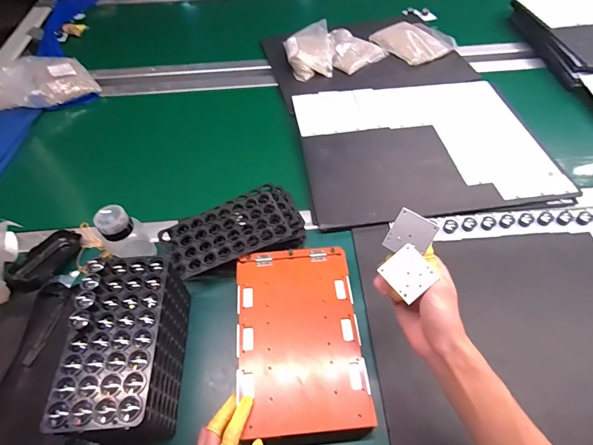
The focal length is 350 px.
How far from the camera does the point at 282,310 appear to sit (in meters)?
0.499

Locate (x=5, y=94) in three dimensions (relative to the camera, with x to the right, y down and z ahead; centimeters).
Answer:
(-68.9, -30.4, 83.7)

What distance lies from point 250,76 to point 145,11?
0.578 meters

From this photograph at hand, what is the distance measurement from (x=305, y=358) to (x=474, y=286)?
0.303m

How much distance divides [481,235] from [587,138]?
42.8 centimetres

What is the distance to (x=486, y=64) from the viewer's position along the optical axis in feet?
3.037

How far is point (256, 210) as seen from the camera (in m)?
0.590

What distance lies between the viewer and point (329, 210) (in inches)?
24.88

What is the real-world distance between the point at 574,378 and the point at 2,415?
2.446 feet

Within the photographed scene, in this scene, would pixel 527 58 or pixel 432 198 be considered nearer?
pixel 432 198

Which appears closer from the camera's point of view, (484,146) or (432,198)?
(432,198)

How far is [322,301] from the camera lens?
1.656ft

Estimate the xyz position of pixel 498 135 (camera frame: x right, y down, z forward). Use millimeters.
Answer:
(423, -183, 740)

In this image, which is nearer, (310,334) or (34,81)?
(310,334)

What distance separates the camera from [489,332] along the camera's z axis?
0.532 meters

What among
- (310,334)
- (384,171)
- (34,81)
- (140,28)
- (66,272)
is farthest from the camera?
(140,28)

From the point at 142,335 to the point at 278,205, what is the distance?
11.39 inches

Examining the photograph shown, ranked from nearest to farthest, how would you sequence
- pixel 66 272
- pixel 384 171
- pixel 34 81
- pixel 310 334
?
pixel 310 334, pixel 66 272, pixel 384 171, pixel 34 81

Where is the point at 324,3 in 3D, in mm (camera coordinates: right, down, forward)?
(95, -749, 1208)

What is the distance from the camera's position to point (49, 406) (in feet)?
1.167

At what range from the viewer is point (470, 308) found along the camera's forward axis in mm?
554

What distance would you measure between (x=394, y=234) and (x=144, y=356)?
0.307 m

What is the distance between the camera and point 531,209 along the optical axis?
0.621 meters
